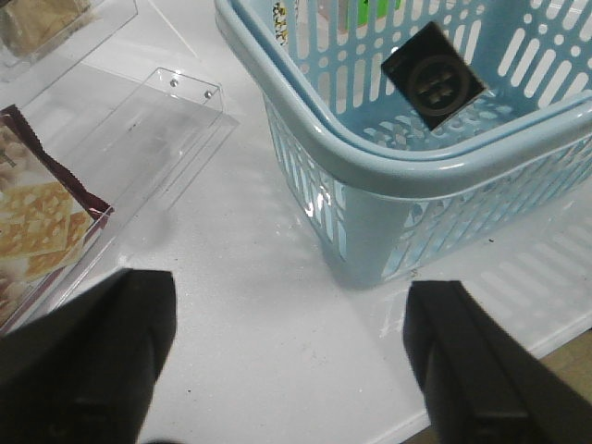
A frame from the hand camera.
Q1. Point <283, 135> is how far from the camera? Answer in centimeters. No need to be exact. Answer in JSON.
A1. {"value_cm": 35}

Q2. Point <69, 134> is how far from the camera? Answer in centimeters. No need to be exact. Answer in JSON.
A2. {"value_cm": 48}

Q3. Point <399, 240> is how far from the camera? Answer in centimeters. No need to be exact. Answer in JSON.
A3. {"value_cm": 30}

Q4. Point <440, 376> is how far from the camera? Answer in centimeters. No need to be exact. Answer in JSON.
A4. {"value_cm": 8}

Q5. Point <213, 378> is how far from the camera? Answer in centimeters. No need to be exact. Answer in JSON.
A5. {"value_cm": 33}

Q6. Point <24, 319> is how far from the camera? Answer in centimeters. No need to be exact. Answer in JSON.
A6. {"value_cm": 35}

